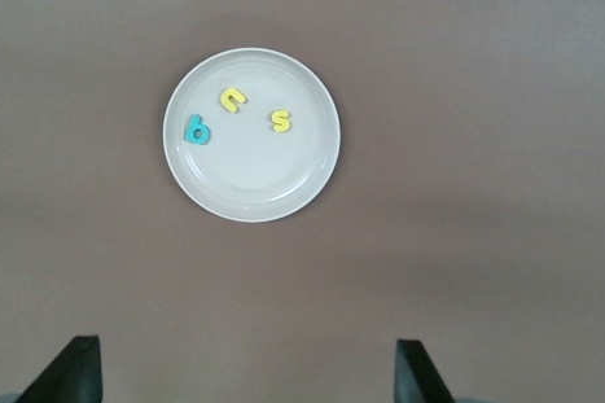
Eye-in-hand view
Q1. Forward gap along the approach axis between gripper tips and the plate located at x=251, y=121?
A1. 42.7cm.

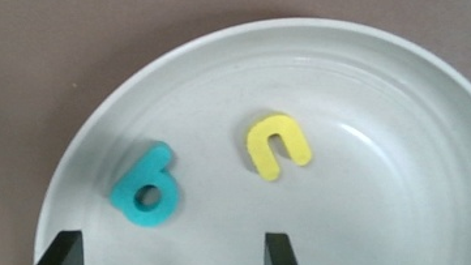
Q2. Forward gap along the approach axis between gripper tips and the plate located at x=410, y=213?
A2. 5.1cm.

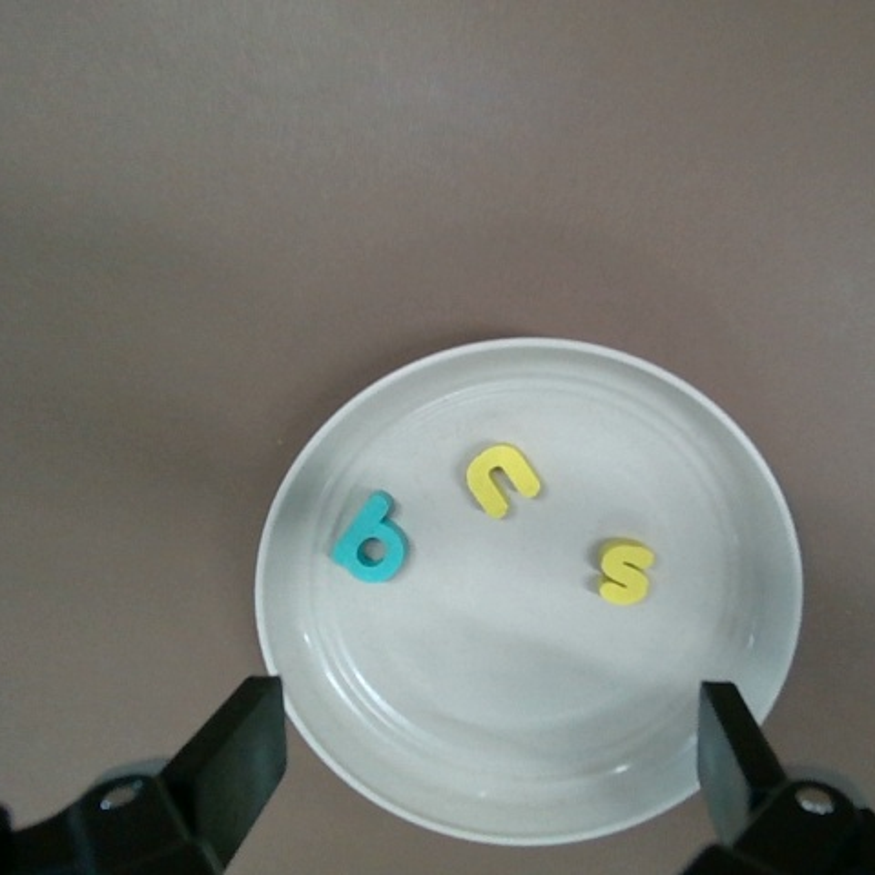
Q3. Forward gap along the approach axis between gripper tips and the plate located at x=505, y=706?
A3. 11.6cm.

